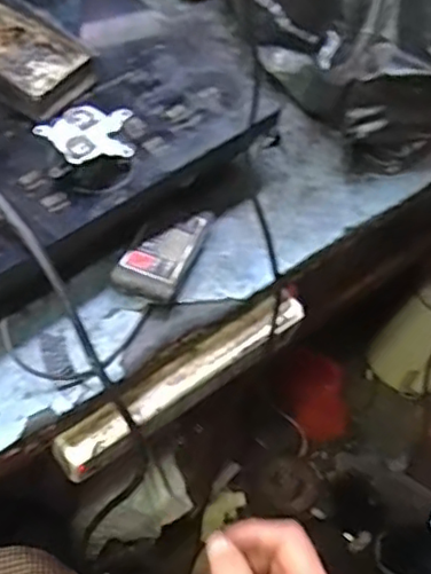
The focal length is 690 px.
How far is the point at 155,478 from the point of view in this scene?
3.092 ft

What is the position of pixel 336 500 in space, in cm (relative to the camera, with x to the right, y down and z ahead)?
(22.2, 39.1, 125.8)

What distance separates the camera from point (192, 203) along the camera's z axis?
53.9 cm

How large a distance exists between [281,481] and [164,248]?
0.81 m

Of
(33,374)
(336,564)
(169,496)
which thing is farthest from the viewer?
(336,564)

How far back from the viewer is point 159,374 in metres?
0.49

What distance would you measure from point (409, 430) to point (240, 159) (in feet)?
3.09

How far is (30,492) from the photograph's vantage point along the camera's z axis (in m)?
0.96

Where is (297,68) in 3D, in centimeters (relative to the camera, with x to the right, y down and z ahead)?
(6.9, -18.7, 63.3)

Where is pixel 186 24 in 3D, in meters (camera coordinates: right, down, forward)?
(-0.030, -0.250, 0.699)

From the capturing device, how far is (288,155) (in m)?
0.60

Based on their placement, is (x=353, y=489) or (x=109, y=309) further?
(x=353, y=489)

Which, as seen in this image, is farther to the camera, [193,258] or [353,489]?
[353,489]

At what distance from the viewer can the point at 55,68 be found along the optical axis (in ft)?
1.72

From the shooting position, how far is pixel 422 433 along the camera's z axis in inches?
53.09

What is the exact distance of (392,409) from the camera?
53.97 inches

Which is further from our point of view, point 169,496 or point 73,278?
point 169,496

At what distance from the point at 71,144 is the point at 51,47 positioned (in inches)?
4.86

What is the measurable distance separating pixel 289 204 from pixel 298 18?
163mm

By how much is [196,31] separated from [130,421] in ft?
1.33

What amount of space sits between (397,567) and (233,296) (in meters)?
0.88

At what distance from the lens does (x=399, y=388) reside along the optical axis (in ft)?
4.51

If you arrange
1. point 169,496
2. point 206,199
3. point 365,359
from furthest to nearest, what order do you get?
point 365,359, point 169,496, point 206,199
